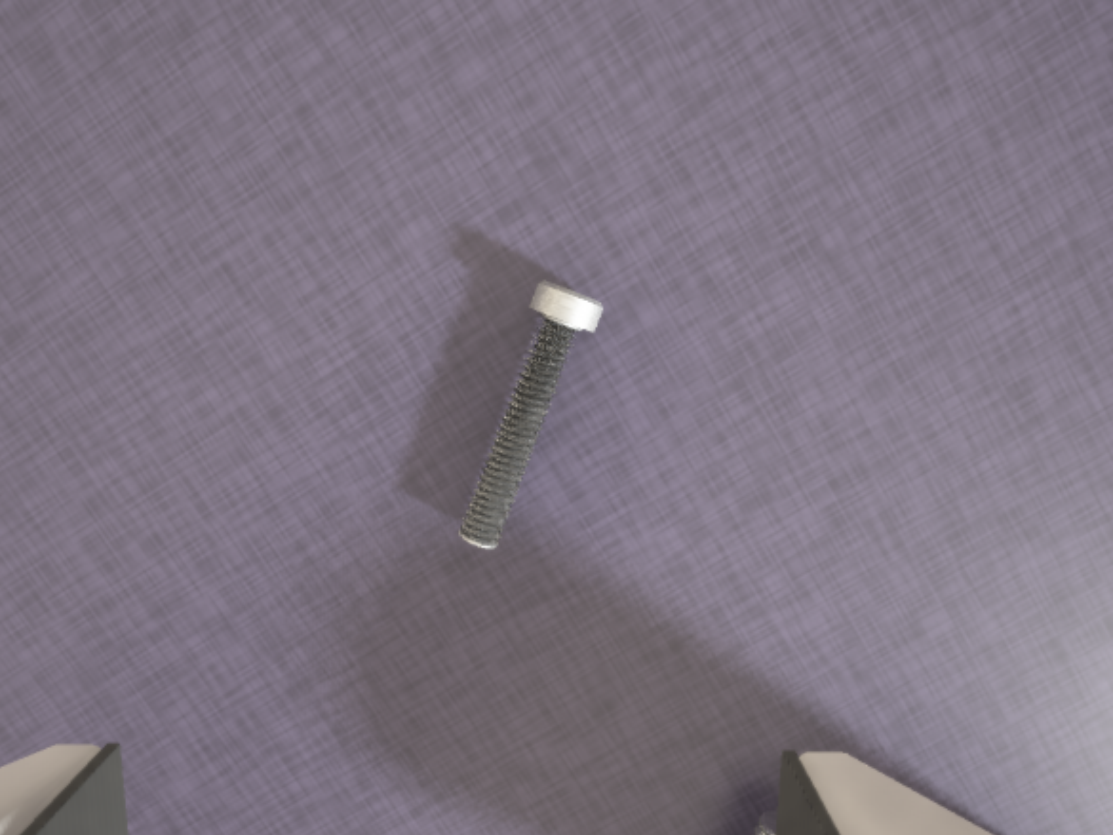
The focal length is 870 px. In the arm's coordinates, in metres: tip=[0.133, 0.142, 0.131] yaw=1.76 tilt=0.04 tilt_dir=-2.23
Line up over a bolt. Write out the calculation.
Bolt: pixel (527, 409)
Where the gripper would land: (521, 511)
Error right in the image ≈ 0.002 m
Error up in the image ≈ 0.032 m
Image right, in the arm's axes = (cos(yaw), sin(yaw)) = (cos(1.76), sin(1.76)) = (-0.188, 0.982)
Image up, in the arm's axes = (-sin(yaw), cos(yaw)) = (-0.982, -0.188)
Move = error right × image right + error up × image up = 0.002 × (-0.188, 0.982) + 0.032 × (-0.982, -0.188) = (-0.032, -0.004) m
Target = tip + move = (0.133, 0.142) + (-0.032, -0.004) = (0.101, 0.138) m
Distance to move = √((-0.032)² + (-0.004)²) = 0.032 m
Already lined up (within 0.02 m)? 0.032 ≥ 0.02, so no
